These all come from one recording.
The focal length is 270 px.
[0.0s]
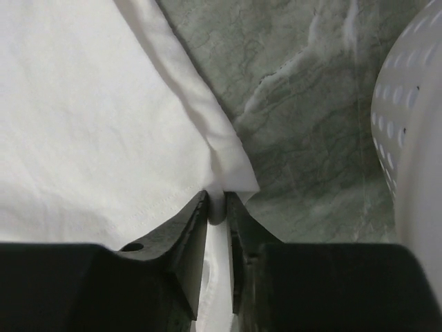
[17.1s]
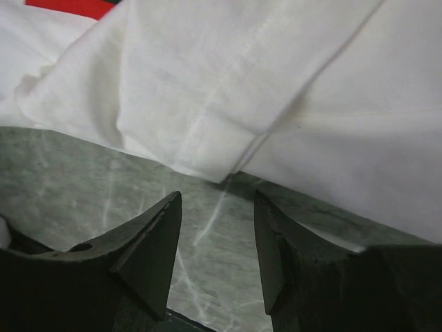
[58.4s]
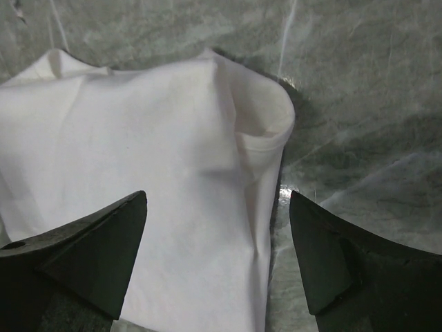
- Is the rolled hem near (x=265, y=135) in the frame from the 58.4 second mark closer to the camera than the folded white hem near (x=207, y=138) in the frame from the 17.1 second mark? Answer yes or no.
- No.
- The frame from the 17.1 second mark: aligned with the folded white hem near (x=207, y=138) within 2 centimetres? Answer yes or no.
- No.
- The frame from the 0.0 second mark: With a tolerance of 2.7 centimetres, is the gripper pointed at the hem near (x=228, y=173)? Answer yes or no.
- Yes.
